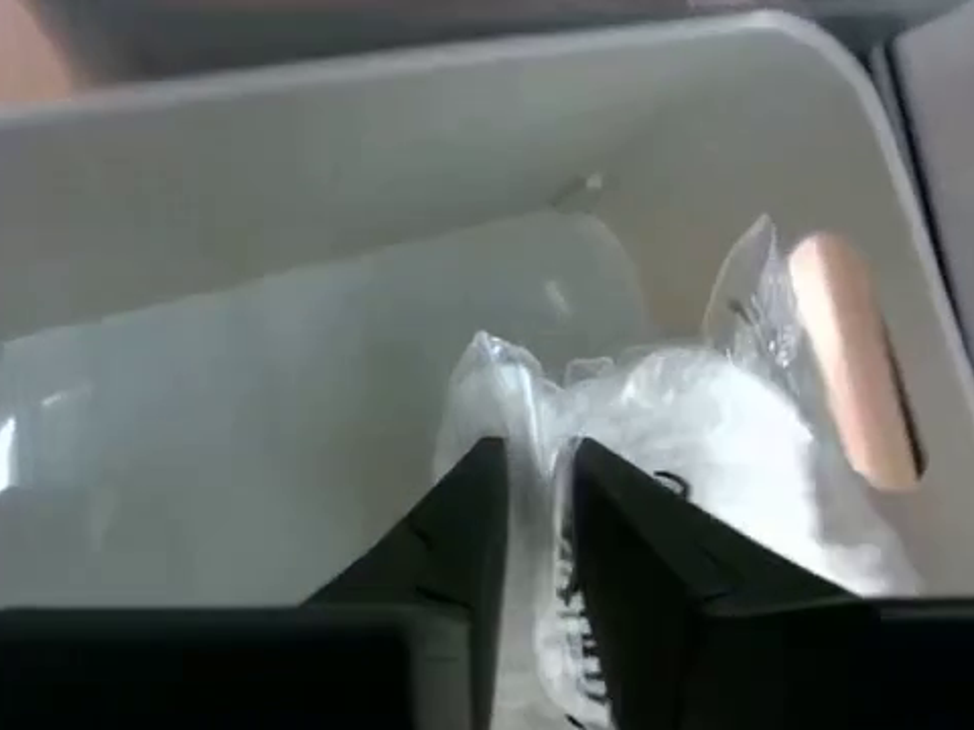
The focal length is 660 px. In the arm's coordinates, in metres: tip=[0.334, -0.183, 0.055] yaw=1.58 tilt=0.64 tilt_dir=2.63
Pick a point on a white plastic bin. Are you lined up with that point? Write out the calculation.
White plastic bin: at (248, 264)
Spot straight below the gripper: (552, 474)
Offset right in the image: about -0.051 m
Offset up in the image: about 0.046 m
Image right, in the arm's axes = (cos(yaw), sin(yaw)) = (cos(1.58), sin(1.58)) = (-0.009, 1.000)
Image up, in the arm's axes = (-sin(yaw), cos(yaw)) = (-1.000, -0.009)
Move = offset right * image right + offset up * image up = -0.051 * (-0.009, 1.000) + 0.046 * (-1.000, -0.009) = (-0.046, -0.051) m
Goal = tip + move = (0.334, -0.183) + (-0.046, -0.051) = (0.288, -0.234) m
Length of the move = sqrt((-0.046)^2 + (-0.051)^2) = 0.069 m
Lined up (within 0.02 m)? 0.069 >= 0.02, so no
